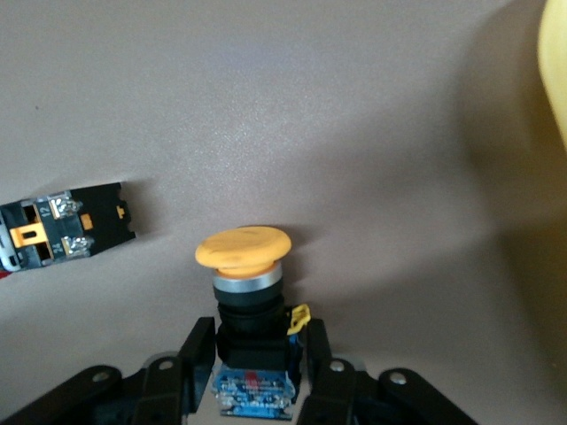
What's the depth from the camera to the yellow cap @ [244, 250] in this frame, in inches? 5.1 in.
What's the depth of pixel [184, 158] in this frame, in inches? 6.3 in.
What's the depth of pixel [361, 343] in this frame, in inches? 6.3 in.
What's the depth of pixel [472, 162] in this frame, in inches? 5.3 in.
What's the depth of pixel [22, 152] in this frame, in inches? 7.0 in.
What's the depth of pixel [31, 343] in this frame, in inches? 7.9 in.
